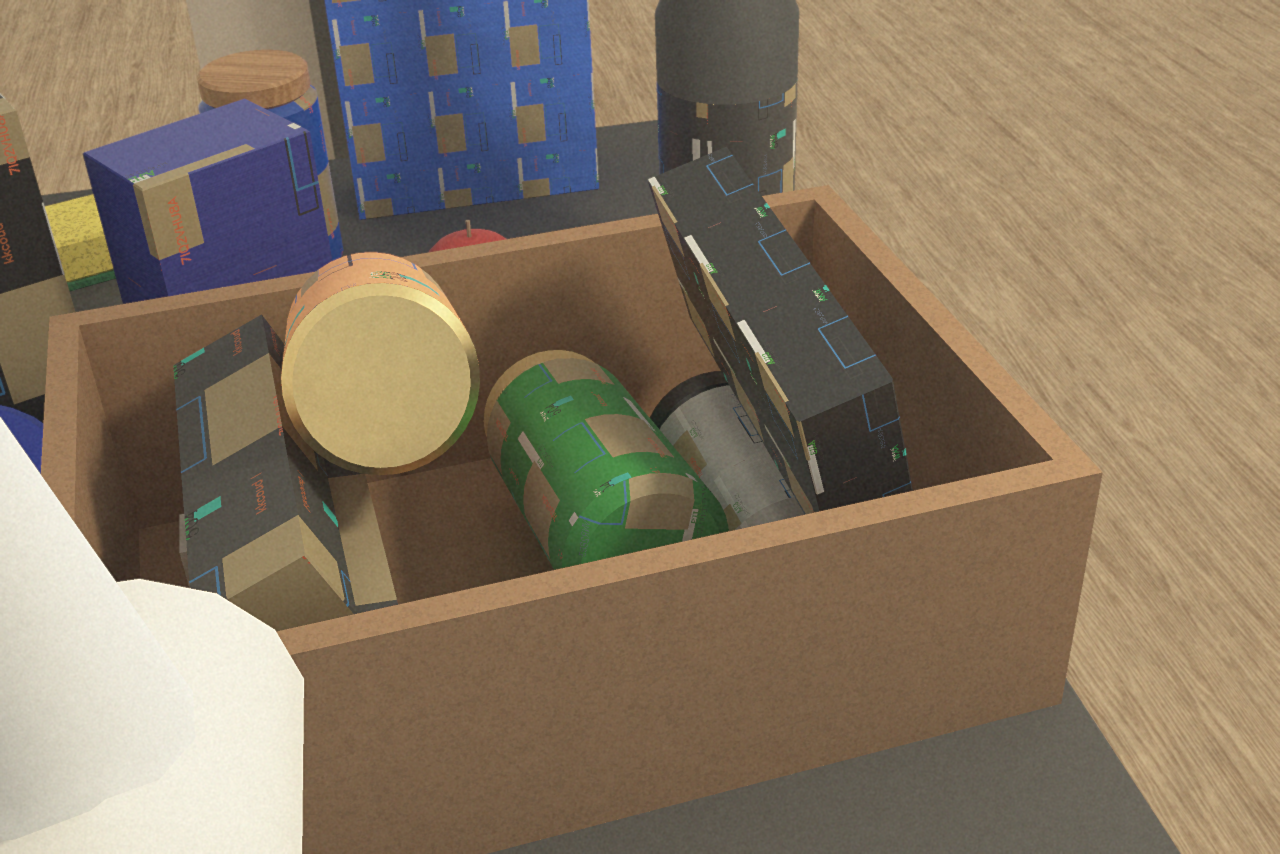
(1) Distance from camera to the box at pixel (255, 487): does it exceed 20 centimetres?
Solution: yes
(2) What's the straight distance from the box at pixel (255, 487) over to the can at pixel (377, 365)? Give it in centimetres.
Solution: about 6.4 centimetres
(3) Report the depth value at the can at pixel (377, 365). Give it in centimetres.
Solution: about 55.2 centimetres
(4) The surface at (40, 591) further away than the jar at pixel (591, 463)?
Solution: no
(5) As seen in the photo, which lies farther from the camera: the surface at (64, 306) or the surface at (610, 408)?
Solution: the surface at (64, 306)
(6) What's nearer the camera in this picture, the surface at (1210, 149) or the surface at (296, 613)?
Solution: the surface at (296, 613)
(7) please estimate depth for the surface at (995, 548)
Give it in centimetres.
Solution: about 55.2 centimetres
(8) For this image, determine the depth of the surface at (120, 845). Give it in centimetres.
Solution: about 28.5 centimetres
